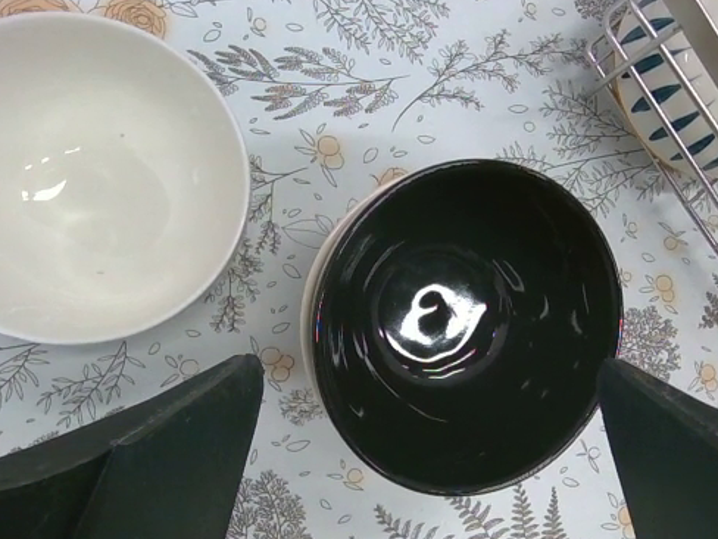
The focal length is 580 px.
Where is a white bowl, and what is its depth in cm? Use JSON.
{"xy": [86, 178], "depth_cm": 24.5}
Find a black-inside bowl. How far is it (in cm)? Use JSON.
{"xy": [468, 323], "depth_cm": 23.8}
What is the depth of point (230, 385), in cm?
12.8
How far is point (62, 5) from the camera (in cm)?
25.9
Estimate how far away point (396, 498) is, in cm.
28.9
